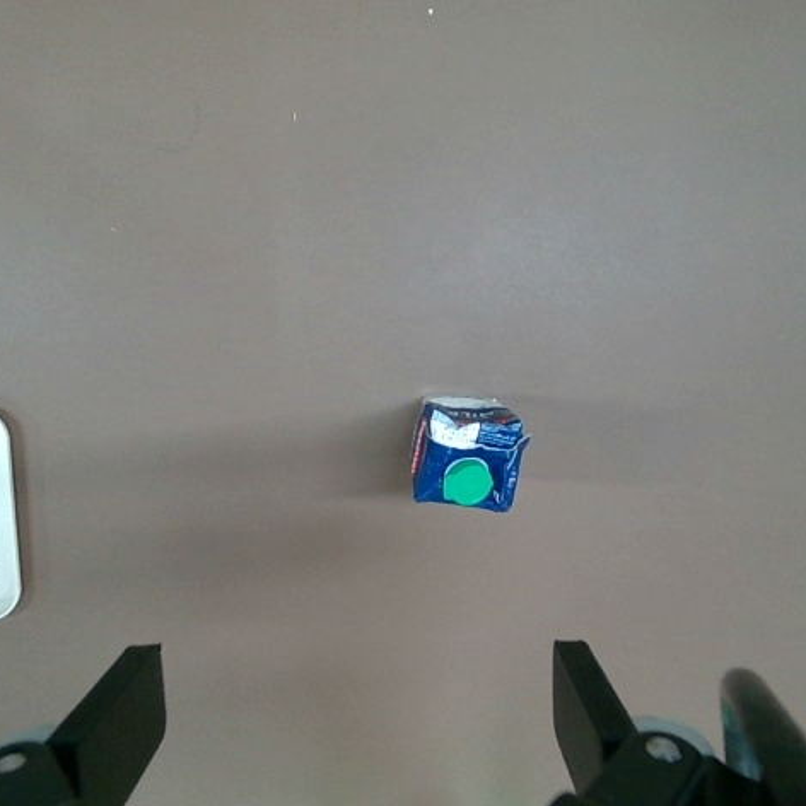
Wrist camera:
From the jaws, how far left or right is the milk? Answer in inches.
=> Right by 2.3 inches
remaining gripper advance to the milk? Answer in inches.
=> Roughly 11.1 inches
